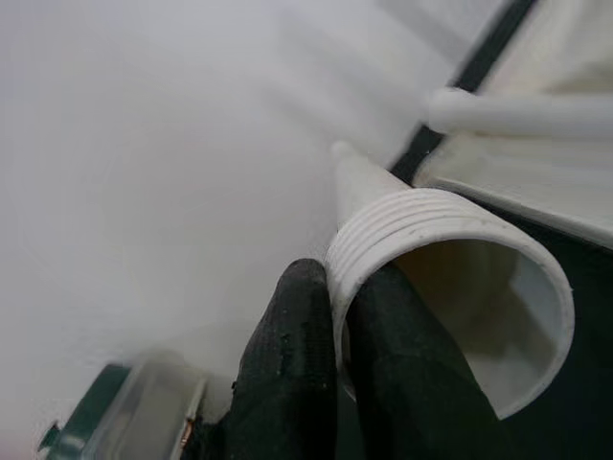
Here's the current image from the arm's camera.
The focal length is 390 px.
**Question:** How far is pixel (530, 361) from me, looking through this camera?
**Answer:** 8 cm.

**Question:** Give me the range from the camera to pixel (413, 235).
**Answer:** 7 cm.

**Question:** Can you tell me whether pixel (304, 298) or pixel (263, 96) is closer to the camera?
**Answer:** Pixel (304, 298).

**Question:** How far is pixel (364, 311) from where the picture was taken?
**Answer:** 7 cm.

